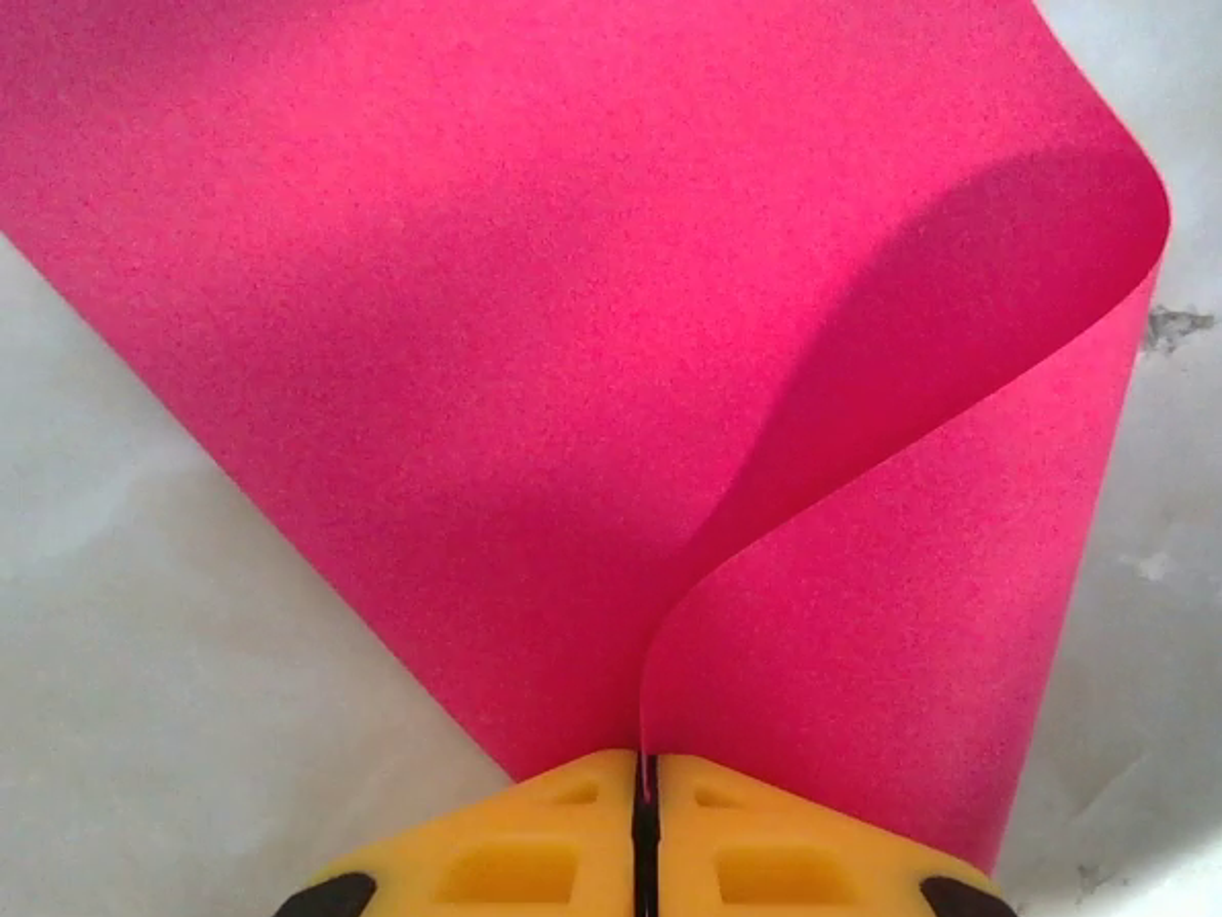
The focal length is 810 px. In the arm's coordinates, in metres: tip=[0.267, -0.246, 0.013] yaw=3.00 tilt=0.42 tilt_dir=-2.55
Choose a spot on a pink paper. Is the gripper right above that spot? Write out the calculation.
Pink paper: at (667, 349)
Where the gripper would land: (646, 788)
Gap right in the image ≈ 0.001 m
Gap up in the image ≈ 0.051 m
Image right, in the arm's axes = (cos(yaw), sin(yaw)) = (cos(3.00), sin(3.00)) = (-0.990, 0.141)
Image up, in the arm's axes = (-sin(yaw), cos(yaw)) = (-0.141, -0.990)
Move = gap right · image right + gap up · image up = 0.001 · (-0.990, 0.141) + 0.051 · (-0.141, -0.990) = (-0.008, -0.050) m
Goal = tip + move = (0.267, -0.246) + (-0.008, -0.050) = (0.259, -0.296) m
Length of the move = √((-0.008)² + (-0.050)²) = 0.051 m
Lined up (within 0.02 m)? 0.051 ≥ 0.02, so no
